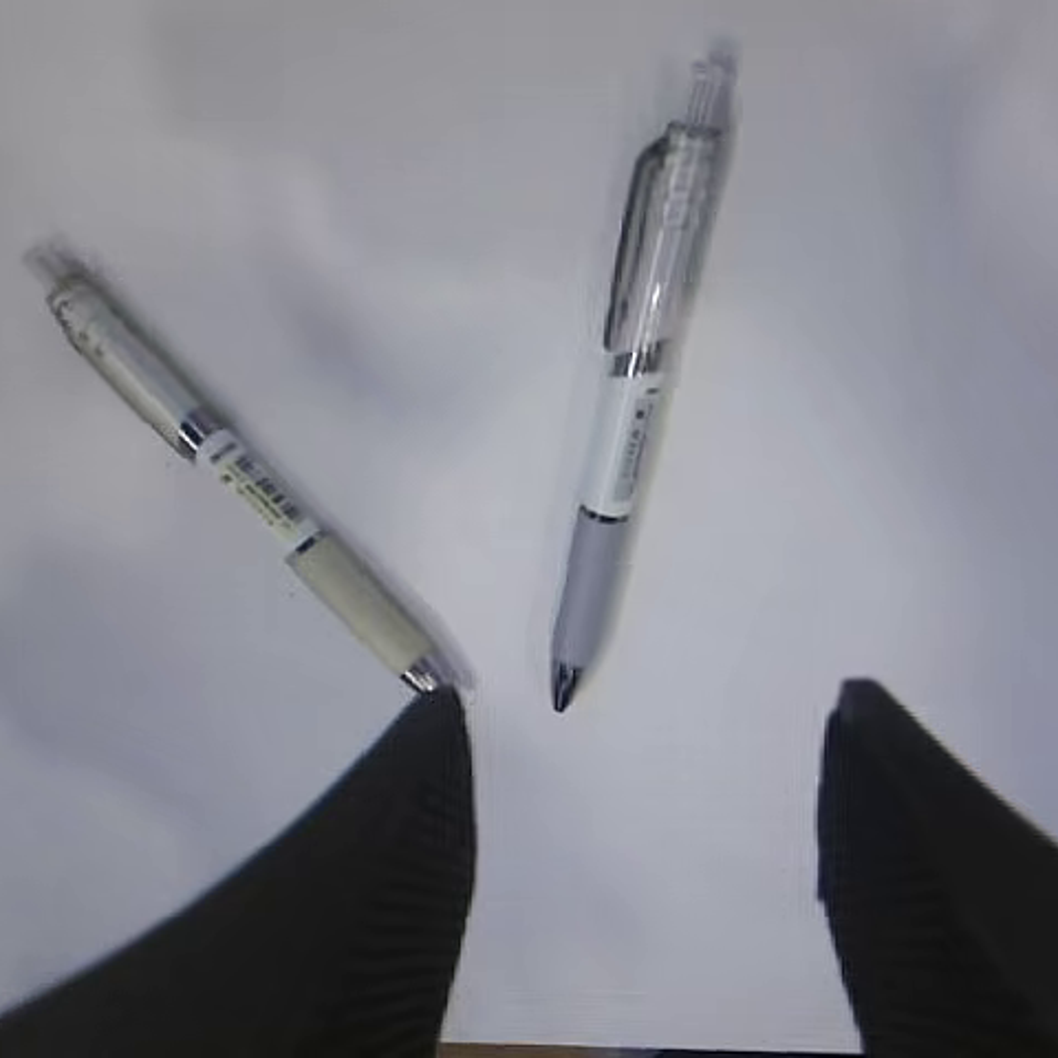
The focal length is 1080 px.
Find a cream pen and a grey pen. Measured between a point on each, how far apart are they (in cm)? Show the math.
Cream pen: pixel (241, 483), depth ≈ 26.0 cm
Grey pen: pixel (633, 428), depth ≈ 22.9 cm
Difference in the image plane ≈ 9.5 cm
Depth difference = 26.0 − 22.9 = 3.1 cm
Total distance = √(difference in the image plane² + depth difference²) = √(9.5² + 3.1²) = 10.0 cm
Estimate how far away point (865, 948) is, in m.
0.10
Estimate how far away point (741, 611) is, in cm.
24.7
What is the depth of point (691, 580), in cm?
24.8
